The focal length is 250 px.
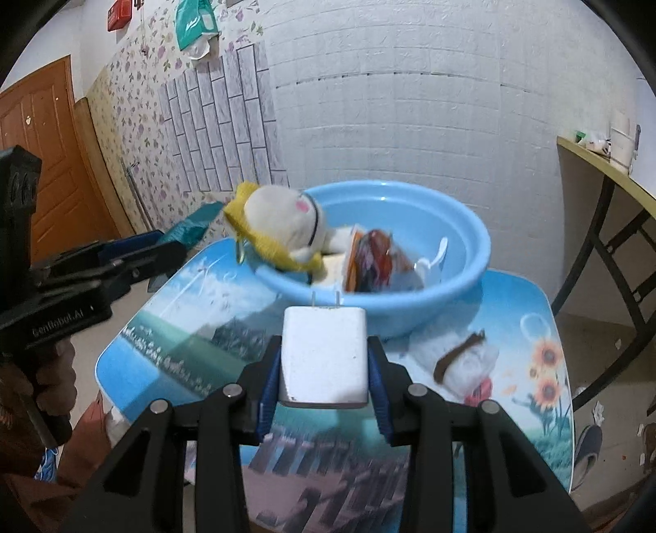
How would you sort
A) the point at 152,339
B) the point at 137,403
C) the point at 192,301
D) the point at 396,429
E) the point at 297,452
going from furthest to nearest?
the point at 192,301 → the point at 152,339 → the point at 137,403 → the point at 297,452 → the point at 396,429

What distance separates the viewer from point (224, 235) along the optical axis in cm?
120.2

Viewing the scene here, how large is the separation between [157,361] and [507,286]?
46.6 centimetres

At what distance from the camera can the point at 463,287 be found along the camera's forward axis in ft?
0.53

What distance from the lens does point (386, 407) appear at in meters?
0.07

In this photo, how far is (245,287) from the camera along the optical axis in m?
0.34

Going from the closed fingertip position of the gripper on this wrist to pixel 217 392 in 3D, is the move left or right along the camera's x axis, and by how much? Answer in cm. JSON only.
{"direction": "left", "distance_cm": 3.7}

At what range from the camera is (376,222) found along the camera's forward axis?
0.35 metres

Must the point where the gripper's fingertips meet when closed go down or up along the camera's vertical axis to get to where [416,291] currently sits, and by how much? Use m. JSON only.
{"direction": "up", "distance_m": 0.026}

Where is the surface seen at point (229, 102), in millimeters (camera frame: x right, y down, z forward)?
(-351, -638, 712)

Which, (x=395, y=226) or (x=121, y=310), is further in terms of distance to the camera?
(x=121, y=310)

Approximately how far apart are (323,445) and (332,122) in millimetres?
784

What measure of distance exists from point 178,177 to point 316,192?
3.585 feet

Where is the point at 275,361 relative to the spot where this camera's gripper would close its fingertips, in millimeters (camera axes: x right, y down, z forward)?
(-22, -2, -32)

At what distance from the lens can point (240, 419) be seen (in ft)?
0.22

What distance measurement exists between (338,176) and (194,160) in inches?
27.26

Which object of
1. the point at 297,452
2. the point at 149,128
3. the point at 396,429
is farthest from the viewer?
the point at 149,128

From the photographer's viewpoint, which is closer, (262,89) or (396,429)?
(396,429)

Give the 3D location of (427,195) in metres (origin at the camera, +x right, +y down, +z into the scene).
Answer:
(0.136, -0.108, 0.304)

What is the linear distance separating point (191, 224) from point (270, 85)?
2.496 feet

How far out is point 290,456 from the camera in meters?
0.16

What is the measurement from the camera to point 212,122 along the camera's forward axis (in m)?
0.79

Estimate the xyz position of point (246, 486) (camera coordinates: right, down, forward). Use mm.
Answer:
(-63, 167, 141)

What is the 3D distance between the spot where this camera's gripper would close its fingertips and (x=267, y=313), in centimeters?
18.1

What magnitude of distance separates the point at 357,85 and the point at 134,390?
82.4 centimetres

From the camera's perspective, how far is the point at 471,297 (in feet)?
0.91

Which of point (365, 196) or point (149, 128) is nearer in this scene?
point (365, 196)
